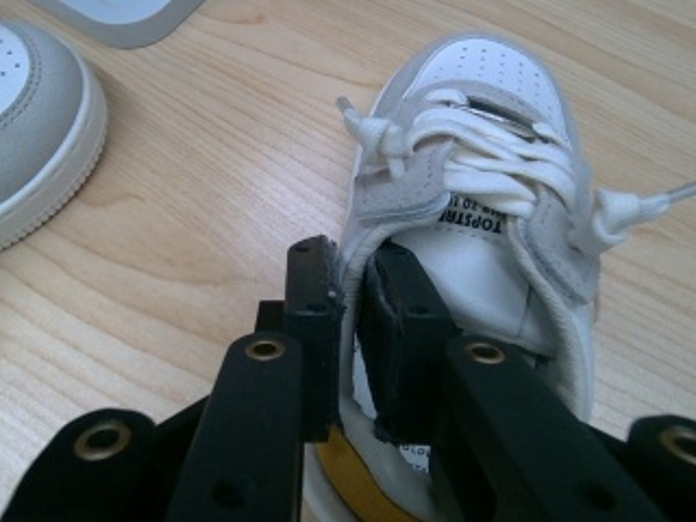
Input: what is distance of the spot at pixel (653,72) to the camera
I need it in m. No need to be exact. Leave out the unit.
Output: 0.20
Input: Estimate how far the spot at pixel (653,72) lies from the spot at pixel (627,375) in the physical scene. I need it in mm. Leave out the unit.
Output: 127
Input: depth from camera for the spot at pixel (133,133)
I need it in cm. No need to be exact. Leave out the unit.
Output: 17
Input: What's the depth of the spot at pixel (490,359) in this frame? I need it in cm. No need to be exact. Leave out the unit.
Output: 7
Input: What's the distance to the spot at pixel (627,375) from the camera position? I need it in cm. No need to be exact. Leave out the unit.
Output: 16
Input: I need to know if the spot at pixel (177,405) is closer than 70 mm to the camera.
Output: No.
